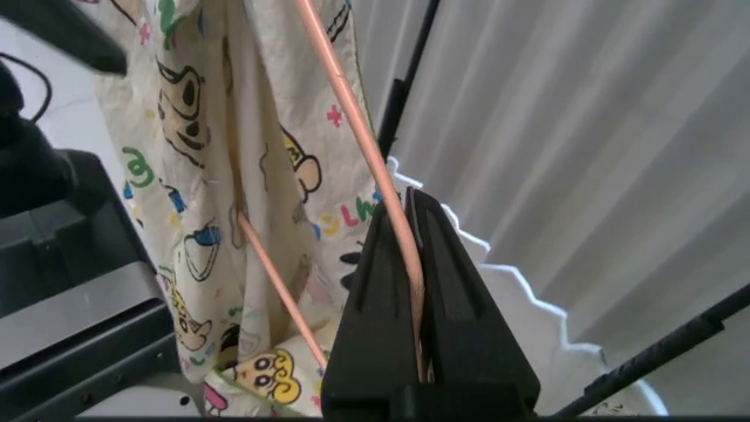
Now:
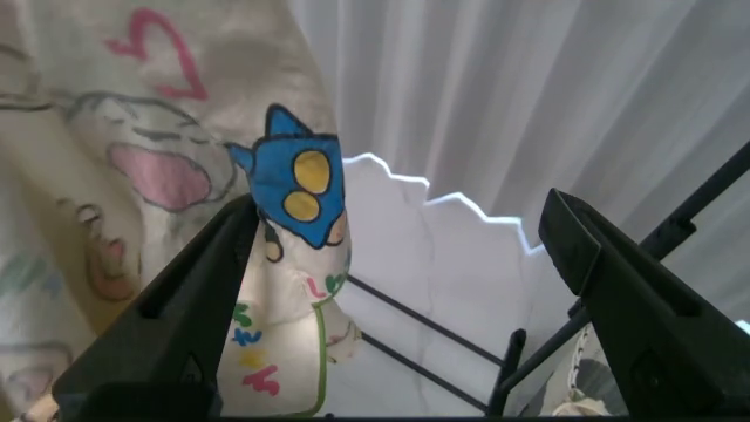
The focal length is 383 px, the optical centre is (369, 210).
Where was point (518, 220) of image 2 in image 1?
[564, 314]
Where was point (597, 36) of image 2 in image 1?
[689, 163]
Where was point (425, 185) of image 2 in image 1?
[486, 250]
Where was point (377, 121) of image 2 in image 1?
[463, 179]
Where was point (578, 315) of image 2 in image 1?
[593, 391]
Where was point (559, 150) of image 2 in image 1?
[625, 257]
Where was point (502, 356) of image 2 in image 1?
out of view
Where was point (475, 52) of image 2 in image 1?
[571, 145]
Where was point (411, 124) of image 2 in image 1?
[493, 191]
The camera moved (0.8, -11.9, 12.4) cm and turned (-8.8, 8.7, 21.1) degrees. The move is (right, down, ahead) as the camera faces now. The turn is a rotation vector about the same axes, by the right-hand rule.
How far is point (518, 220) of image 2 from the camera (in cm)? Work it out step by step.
Match in image 1: (564, 314)
Lens distortion: small
With the camera's turn undone = (564, 314) rotated by (8.8, -8.7, -21.1) degrees = (506, 189)
Disparity in y = 189 - 220 = -31 px
Pixels from centre = 189 - 210 = -21 px
Depth = (focal length · move down - pixels from centre · move ahead) / disparity = (383 · (-11.9) - (-21) · 12.4) / (-31) = (-4557.7 - (-260.4)) / (-31) = -4297.3 / (-31) = 138.6 cm
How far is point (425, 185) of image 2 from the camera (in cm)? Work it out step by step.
Match in image 1: (486, 250)
Lens distortion: small
With the camera's turn undone = (486, 250) rotated by (8.8, -8.7, -21.1) degrees = (422, 159)
Disparity in y = 159 - 185 = -26 px
Pixels from centre = 159 - 210 = -51 px
Depth = (focal length · move down - pixels from centre · move ahead) / disparity = (383 · (-11.9) - (-51) · 12.4) / (-26) = (-4557.7 - (-632.4)) / (-26) = -3925.3 / (-26) = 151.0 cm
